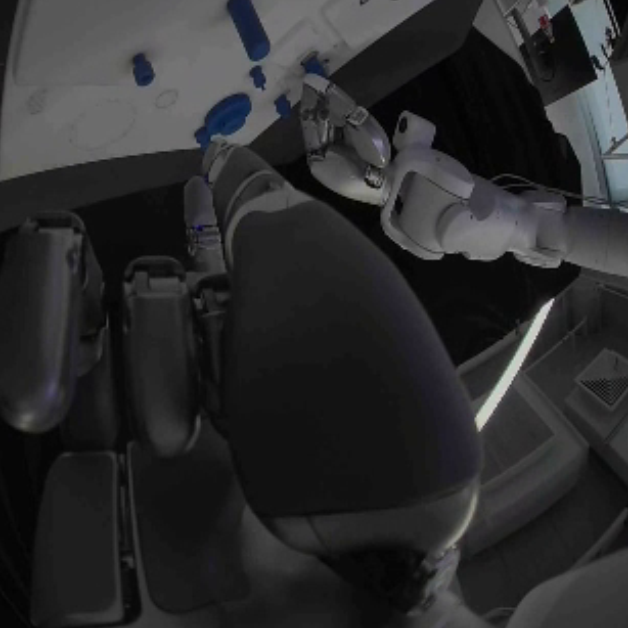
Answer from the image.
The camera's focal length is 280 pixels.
<question>Compute the norm of the vector from the surface at column 35, row 113 to the surface at column 393, row 37. Report lengths in inches.</question>
<answer>17.7</answer>
<question>Compute the norm of the vector from the surface at column 446, row 105 to the surface at column 142, row 76. Report lengths in inches.</question>
<answer>51.9</answer>
<question>Compute the norm of the vector from the surface at column 113, row 17 to the surface at column 477, row 314. Report lengths in inches.</question>
<answer>57.4</answer>
<question>What's the camera depth reading for the surface at column 113, row 17 in inches?</question>
<answer>3.0</answer>
<question>camera to the surface at column 35, row 113 longer than camera to the surface at column 393, row 37? (yes/no)</question>
<answer>No.</answer>
<question>How far into the scene is the surface at column 477, row 314, counting from the camera in inches?</question>
<answer>48.3</answer>
<question>Tell which is farther away: the surface at column 287, row 31 or the surface at column 446, row 105.</question>
<answer>surface at column 446, row 105</answer>
